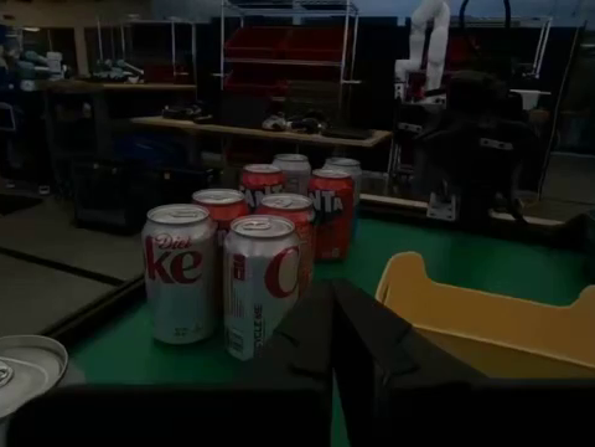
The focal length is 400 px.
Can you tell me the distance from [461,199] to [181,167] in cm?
260.7

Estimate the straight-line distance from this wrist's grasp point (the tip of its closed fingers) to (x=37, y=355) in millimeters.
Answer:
143

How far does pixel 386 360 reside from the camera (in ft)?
0.210

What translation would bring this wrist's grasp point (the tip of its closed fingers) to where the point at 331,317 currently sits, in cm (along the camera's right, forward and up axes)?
(-0.3, -2.9, 0.2)

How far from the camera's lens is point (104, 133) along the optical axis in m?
3.551

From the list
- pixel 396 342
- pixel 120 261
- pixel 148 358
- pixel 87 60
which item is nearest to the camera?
pixel 396 342

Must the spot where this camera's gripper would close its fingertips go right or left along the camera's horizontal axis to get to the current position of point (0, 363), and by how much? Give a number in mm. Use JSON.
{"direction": "left", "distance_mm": 135}

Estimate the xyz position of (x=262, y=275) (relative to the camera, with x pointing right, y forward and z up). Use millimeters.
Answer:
(-28, 322, -41)

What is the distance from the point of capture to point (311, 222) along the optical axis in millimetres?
411

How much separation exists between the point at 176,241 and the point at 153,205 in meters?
2.811

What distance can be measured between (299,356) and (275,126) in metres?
3.023

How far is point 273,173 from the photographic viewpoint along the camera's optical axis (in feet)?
1.833

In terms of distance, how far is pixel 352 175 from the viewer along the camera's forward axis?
2.061 feet

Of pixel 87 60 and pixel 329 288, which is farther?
pixel 87 60

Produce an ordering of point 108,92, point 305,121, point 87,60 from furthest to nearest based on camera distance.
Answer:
1. point 87,60
2. point 108,92
3. point 305,121

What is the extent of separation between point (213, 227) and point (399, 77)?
279.4cm

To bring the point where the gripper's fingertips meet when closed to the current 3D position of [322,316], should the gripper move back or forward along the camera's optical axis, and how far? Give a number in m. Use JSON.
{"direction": "back", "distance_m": 0.029}

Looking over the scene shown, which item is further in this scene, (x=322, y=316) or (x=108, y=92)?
(x=108, y=92)

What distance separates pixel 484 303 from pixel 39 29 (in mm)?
5405

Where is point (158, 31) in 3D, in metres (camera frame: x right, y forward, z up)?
(-1.564, 4.493, 2.148)

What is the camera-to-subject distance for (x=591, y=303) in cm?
35.8

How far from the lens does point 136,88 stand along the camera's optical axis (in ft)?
11.990

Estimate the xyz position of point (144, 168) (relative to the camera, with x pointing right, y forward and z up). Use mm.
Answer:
(-1119, 2931, 403)

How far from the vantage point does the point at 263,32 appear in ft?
13.624

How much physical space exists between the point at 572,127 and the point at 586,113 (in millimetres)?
196

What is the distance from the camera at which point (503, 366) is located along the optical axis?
0.845 feet

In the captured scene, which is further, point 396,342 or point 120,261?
point 120,261
